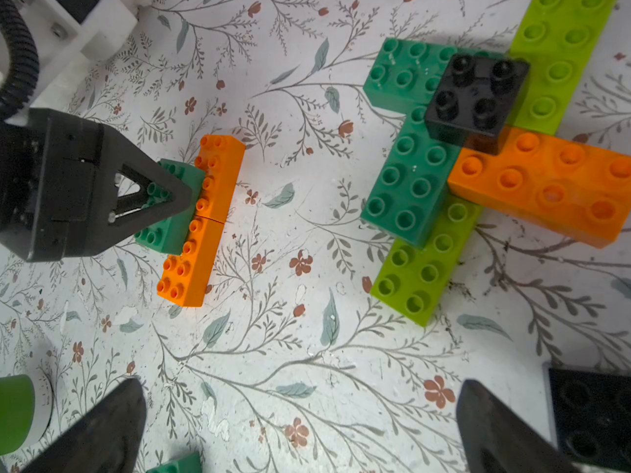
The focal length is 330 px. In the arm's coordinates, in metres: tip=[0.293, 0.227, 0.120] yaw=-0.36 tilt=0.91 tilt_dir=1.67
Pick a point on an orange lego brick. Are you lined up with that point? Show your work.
Orange lego brick: pixel (566, 185)
Going straight down, the gripper lands at: (399, 369)
Gap right in the image ≈ 0.083 m
Gap up in the image ≈ 0.072 m
Image right, in the arm's axes = (cos(yaw), sin(yaw)) = (cos(-0.36), sin(-0.36)) = (0.936, -0.352)
Image up, in the arm's axes = (-sin(yaw), cos(yaw)) = (0.352, 0.936)
Move = gap right × image right + gap up × image up = 0.083 × (0.936, -0.352) + 0.072 × (0.352, 0.936) = (0.103, 0.038) m
Target = tip + move = (0.293, 0.227) + (0.103, 0.038) = (0.396, 0.265) m
Distance to move = √(0.103² + 0.038²) = 0.110 m
Lined up (within 0.02 m)? 0.110 ≥ 0.02, so no
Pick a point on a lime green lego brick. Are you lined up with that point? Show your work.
Lime green lego brick: pixel (566, 17)
Going straight down, the gripper lands at: (399, 369)
Gap right in the image ≈ 0.097 m
Gap up in the image ≈ 0.145 m
Image right, in the arm's axes = (cos(yaw), sin(yaw)) = (cos(-0.36), sin(-0.36)) = (0.936, -0.352)
Image up, in the arm's axes = (-sin(yaw), cos(yaw)) = (0.352, 0.936)
Move = gap right × image right + gap up × image up = 0.097 × (0.936, -0.352) + 0.145 × (0.352, 0.936) = (0.142, 0.102) m
Target = tip + move = (0.293, 0.227) + (0.142, 0.102) = (0.435, 0.329) m
Distance to move = √(0.142² + 0.102²) = 0.175 m
Lined up (within 0.02 m)? 0.175 ≥ 0.02, so no
